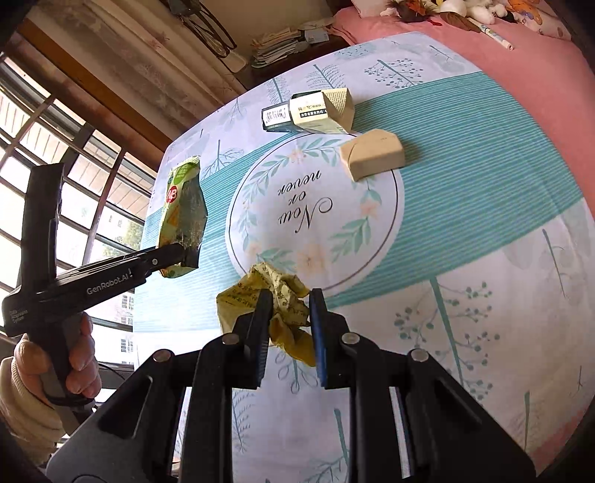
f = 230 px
* **the point at (x=431, y=175) compared to the crumpled yellow paper seen at (x=283, y=297), nearer:** crumpled yellow paper seen at (x=283, y=297)
* **depth at the point at (x=162, y=303) (inches):** 11
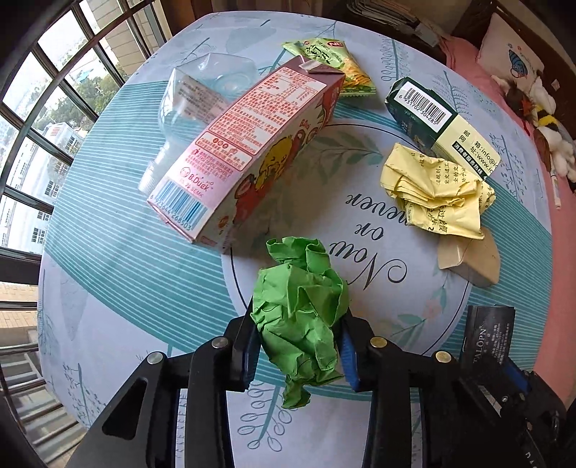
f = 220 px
* **depth at the point at (x=234, y=404) (inches):** 5
